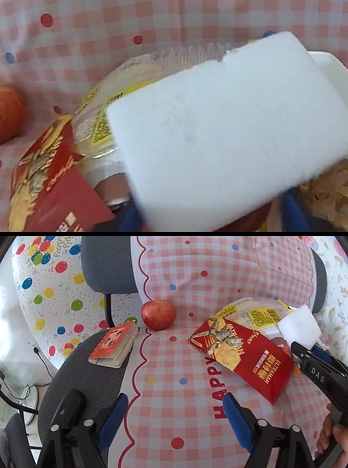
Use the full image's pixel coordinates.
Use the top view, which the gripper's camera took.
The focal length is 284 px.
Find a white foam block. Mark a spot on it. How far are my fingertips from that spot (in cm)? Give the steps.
Where the fingertips would meet: pixel (212, 205), depth ≈ 12.9 cm
White foam block: pixel (230, 135), depth ≈ 11.0 cm
Ahead = object depth - fingertip depth = 11.0 - 12.9 = -1.9 cm
Right of the fingertips ≈ 0.7 cm
Down from the fingertips ≈ -3.4 cm
Straight-line distance = √(ahead² + right² + down²) = √((-1.9)² + 0.7² + (-3.4)²) = 4.0 cm
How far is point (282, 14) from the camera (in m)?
0.259
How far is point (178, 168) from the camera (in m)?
0.107
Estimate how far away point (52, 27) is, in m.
0.236
